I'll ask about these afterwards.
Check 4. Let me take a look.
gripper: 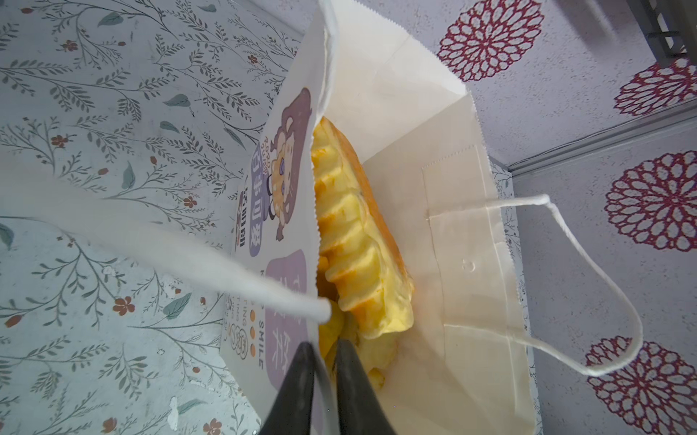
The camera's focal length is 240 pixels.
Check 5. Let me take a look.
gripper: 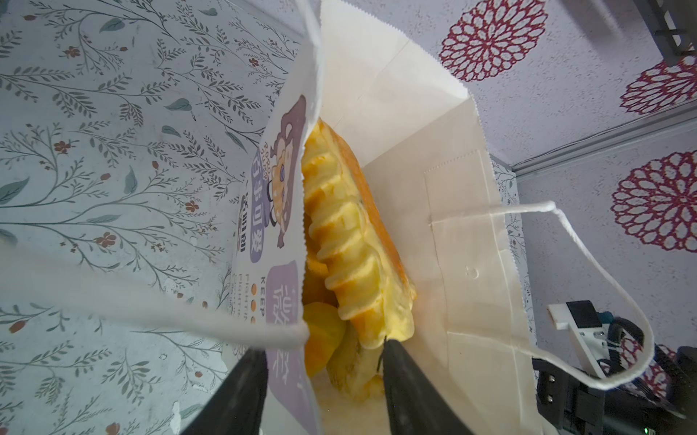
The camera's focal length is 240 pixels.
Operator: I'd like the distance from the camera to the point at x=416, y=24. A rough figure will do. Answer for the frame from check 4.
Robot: 46 cm
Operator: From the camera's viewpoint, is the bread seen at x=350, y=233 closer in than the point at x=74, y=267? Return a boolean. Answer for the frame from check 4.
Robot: True
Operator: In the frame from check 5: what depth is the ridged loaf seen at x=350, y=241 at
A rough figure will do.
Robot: 14 cm
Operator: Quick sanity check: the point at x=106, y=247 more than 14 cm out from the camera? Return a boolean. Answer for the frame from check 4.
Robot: True
